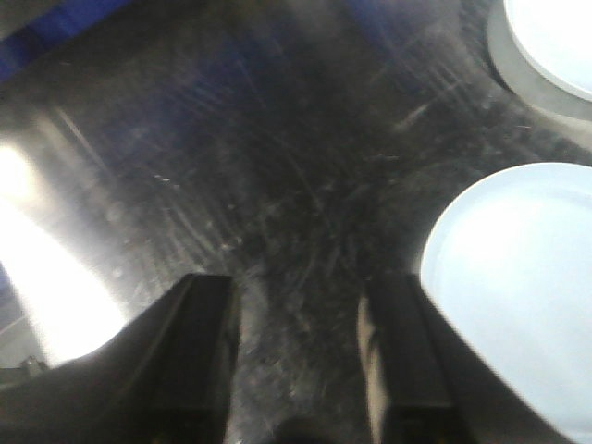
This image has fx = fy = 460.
The photo places the spot at (386,39) at a depth of 37.9 cm.
The distance between the lens and the spot at (413,301) is 9.7 cm.
As for the spot at (132,228) and the spot at (548,388), the farther away is the spot at (132,228).
The spot at (306,174) lies at roughly 34.5 cm from the camera.
Taking depth into account, the spot at (413,301) and the spot at (386,39) are 32.7 cm apart.
The distance from the camera to the spot at (55,188) comes out to 35.2 cm.
Seen from the camera, the spot at (169,197) lies at a depth of 34.6 cm.
Between the spot at (306,174) and the spot at (55,188), the distance is 19.2 cm.
